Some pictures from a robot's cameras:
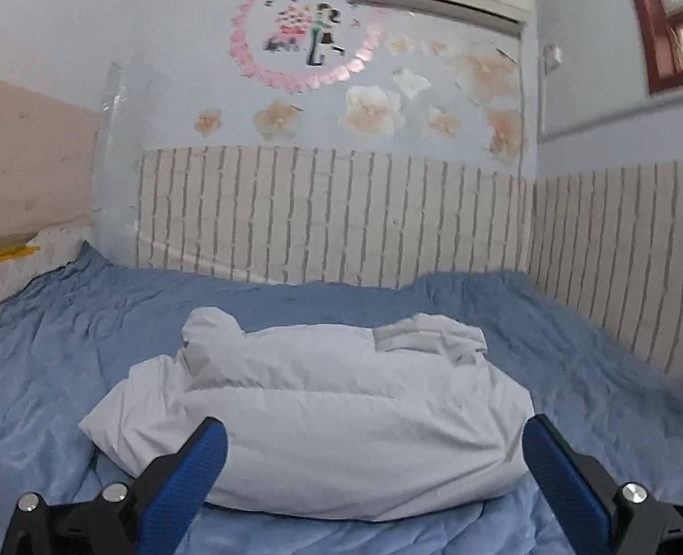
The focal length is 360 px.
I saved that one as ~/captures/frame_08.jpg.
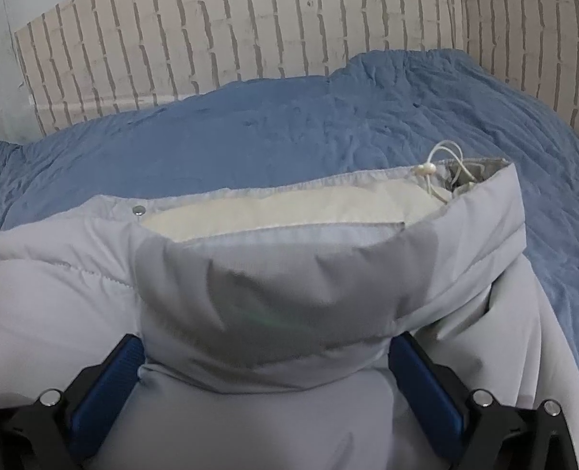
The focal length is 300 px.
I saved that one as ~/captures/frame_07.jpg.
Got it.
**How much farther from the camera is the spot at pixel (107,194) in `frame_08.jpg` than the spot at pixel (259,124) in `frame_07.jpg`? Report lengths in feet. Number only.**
3.3

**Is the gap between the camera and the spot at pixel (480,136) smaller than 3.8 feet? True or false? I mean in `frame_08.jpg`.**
false

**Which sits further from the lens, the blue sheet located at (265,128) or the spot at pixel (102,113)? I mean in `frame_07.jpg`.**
spot at pixel (102,113)

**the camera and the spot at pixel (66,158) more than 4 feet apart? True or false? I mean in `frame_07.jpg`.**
false

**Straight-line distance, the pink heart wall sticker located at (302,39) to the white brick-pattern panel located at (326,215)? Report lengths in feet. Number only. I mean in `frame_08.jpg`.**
3.2

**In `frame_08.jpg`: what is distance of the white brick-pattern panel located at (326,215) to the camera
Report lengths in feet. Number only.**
5.7

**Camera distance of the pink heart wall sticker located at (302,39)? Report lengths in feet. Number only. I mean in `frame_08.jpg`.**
5.3

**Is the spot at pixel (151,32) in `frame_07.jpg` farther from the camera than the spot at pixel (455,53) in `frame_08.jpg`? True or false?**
false

